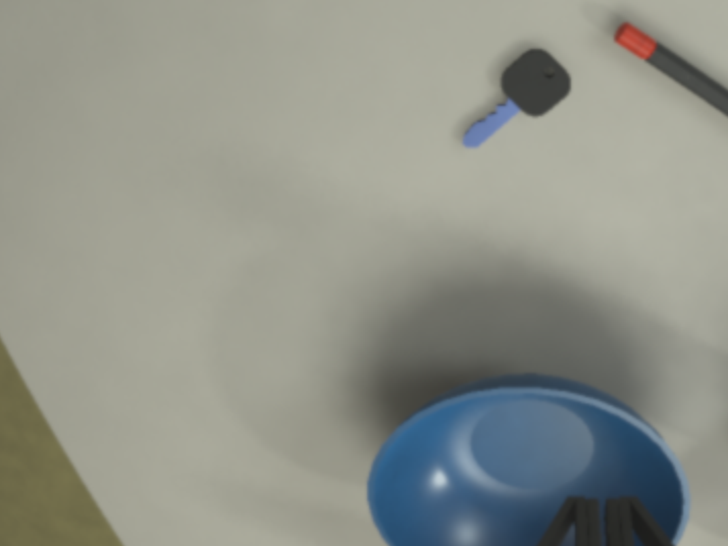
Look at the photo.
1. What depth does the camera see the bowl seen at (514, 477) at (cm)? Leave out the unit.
41.8
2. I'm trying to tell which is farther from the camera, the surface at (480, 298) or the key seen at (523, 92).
surface at (480, 298)
